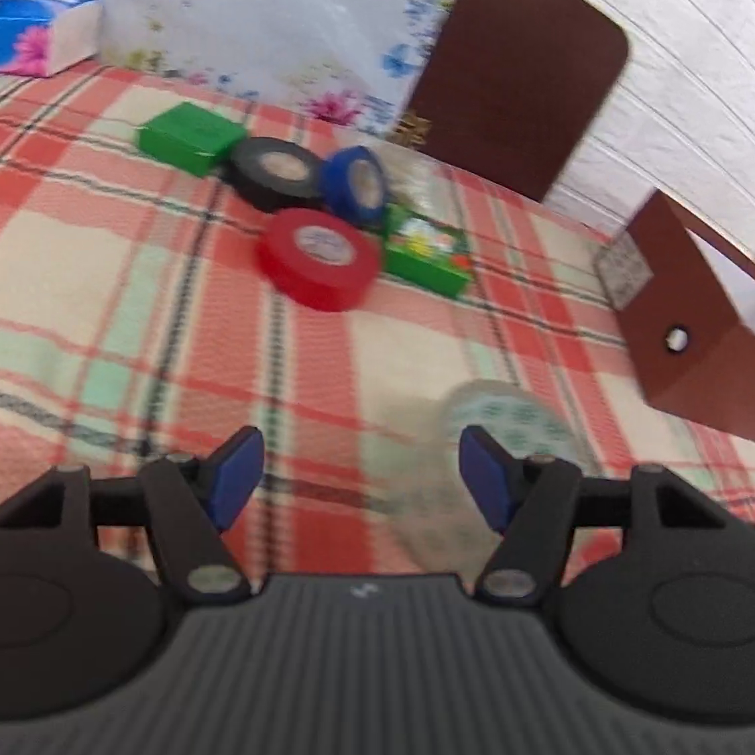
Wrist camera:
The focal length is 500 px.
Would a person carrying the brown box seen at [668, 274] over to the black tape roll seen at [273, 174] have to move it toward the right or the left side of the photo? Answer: left
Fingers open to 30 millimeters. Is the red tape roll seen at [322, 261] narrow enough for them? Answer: no
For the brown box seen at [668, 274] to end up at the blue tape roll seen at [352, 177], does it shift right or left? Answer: left
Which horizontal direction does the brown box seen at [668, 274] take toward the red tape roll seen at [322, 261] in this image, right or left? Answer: left
